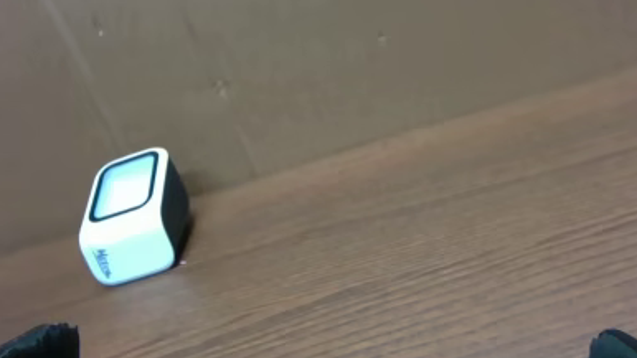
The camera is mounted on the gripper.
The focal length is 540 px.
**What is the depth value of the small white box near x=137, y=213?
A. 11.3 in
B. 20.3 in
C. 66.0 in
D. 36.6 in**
B. 20.3 in

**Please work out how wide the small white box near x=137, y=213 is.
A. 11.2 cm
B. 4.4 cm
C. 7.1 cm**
A. 11.2 cm

